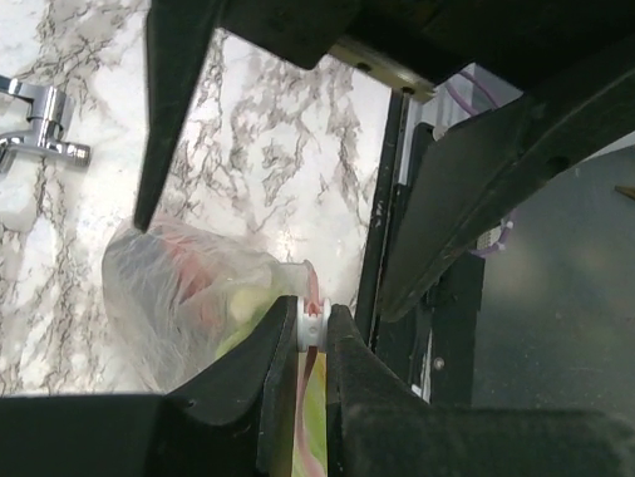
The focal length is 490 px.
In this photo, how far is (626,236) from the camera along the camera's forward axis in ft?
2.285

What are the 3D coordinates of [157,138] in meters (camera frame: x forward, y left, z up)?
(0.139, 0.045, 0.028)

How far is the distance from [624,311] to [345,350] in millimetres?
694

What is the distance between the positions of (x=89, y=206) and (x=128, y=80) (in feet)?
0.440

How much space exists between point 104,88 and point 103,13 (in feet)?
0.274

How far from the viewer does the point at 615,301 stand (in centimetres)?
65.2

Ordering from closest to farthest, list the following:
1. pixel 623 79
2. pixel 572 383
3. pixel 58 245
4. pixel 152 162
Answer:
pixel 623 79, pixel 152 162, pixel 58 245, pixel 572 383

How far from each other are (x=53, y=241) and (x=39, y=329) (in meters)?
0.074

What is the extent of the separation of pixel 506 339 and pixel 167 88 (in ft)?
1.744

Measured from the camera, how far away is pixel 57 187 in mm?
433

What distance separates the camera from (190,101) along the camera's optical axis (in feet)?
0.444

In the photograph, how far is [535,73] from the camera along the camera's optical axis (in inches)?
5.85

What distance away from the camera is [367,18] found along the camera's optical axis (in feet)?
0.567

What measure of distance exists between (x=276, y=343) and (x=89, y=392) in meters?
0.356

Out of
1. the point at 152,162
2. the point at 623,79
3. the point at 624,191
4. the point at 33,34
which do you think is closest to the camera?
the point at 623,79

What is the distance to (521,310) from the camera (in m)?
0.586

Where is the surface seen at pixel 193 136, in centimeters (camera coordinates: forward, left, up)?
(49.4, 12.2, 10.1)

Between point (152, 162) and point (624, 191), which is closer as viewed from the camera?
point (152, 162)

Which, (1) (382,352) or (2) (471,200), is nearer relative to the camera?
(2) (471,200)

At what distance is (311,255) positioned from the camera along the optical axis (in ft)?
1.657

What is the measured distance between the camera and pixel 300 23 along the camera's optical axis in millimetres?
162

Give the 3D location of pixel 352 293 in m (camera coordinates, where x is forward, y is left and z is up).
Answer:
(0.510, -0.036, -0.057)

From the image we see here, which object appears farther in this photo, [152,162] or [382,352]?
[382,352]
